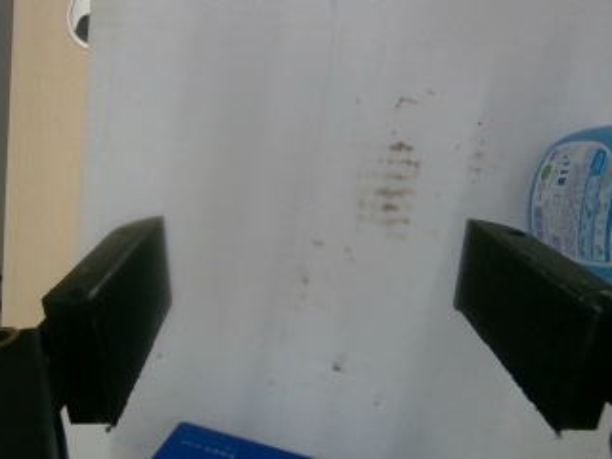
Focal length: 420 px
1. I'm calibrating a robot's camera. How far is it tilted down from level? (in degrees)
Approximately 80 degrees
